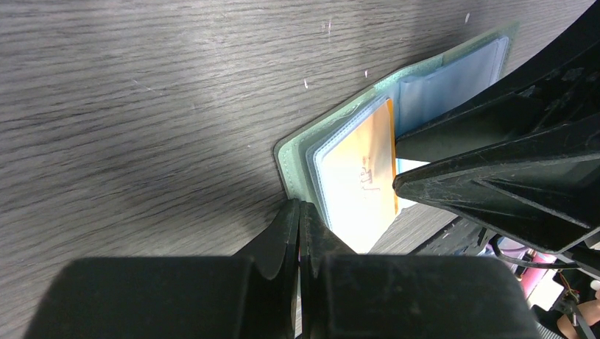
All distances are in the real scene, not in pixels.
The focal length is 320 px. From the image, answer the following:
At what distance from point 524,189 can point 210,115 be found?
13.6cm

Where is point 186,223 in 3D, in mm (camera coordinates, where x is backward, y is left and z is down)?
(-119, 42, 20)

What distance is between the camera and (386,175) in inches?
6.96

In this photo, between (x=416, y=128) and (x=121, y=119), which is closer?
(x=121, y=119)

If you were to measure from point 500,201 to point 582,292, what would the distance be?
1487 mm

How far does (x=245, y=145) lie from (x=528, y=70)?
13.4 centimetres

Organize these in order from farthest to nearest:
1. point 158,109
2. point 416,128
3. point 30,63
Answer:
point 416,128
point 158,109
point 30,63

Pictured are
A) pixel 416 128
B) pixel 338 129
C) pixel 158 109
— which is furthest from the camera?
pixel 416 128

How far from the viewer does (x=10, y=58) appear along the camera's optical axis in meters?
0.071

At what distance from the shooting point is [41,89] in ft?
0.250

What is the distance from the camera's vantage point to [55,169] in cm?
8.5

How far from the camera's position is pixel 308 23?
0.113 meters

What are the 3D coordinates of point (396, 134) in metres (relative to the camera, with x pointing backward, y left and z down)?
(-0.173, -0.053, -0.019)

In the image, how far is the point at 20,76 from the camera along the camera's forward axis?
0.073 meters

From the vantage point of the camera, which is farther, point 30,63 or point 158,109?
point 158,109

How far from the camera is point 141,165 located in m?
0.099

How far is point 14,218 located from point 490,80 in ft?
0.817

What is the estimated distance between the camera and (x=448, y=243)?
337 millimetres

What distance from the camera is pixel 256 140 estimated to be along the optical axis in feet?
0.400

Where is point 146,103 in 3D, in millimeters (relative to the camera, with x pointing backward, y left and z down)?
(-92, 44, -19)

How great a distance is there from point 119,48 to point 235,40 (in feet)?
0.109

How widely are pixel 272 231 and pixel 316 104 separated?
2.30 inches

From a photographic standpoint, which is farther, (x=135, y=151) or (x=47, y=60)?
(x=135, y=151)
